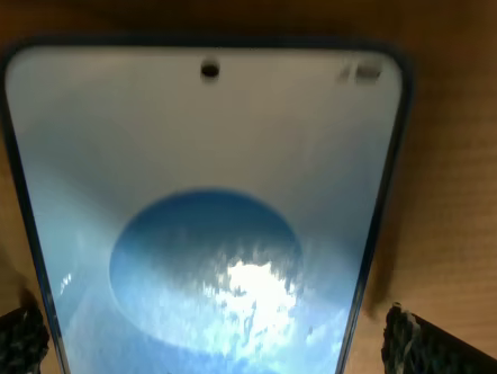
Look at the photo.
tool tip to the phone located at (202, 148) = 5 centimeters.
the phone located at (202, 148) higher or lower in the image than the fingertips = Higher.
